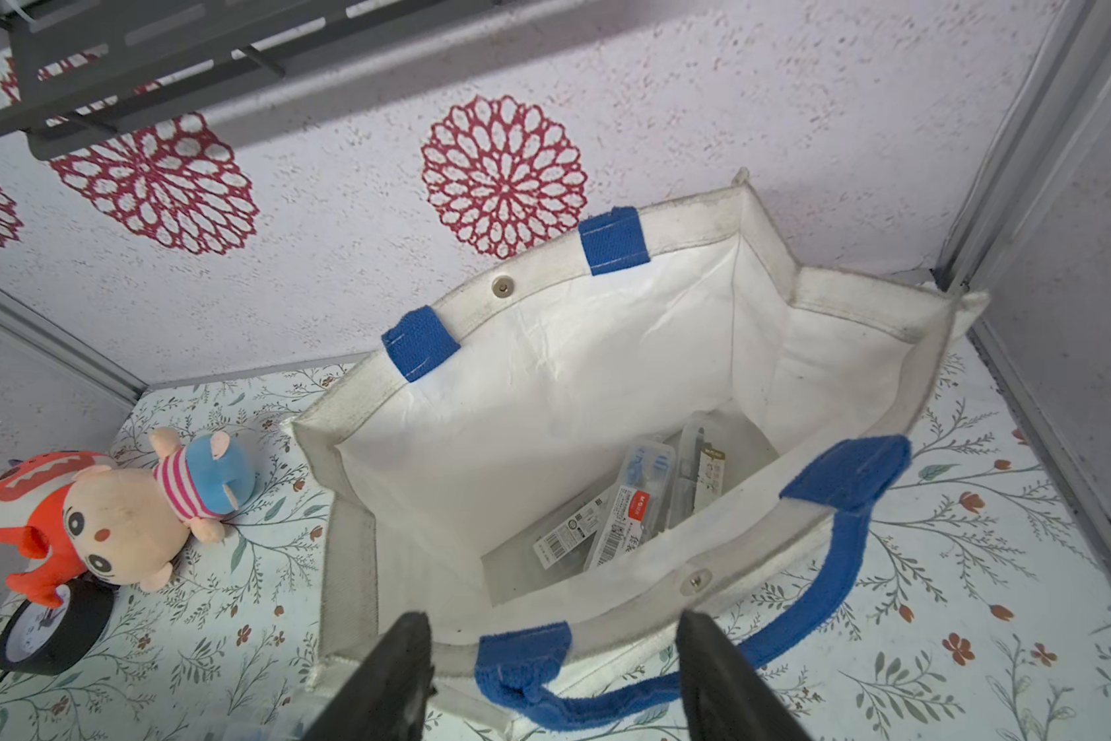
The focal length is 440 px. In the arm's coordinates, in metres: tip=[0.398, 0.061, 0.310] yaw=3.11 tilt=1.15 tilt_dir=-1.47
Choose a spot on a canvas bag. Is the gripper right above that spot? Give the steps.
Canvas bag: at (542, 384)
Spot straight below the gripper: (670, 730)
Gap right in the image ≈ -0.060 m
Gap up in the image ≈ 0.204 m
Image right, in the arm's axes = (cos(yaw), sin(yaw)) = (cos(3.11), sin(3.11)) = (-1.000, 0.032)
Image up, in the arm's axes = (-sin(yaw), cos(yaw)) = (-0.032, -1.000)
Move = gap right * image right + gap up * image up = -0.060 * (-1.000, 0.032) + 0.204 * (-0.032, -1.000) = (0.053, -0.206) m
New position = tip + move = (0.398, 0.061) + (0.053, -0.206) = (0.451, -0.145) m
Distance to move = sqrt(0.053^2 + (-0.206)^2) = 0.213 m
Lined up (within 0.02 m)? 0.213 >= 0.02, so no
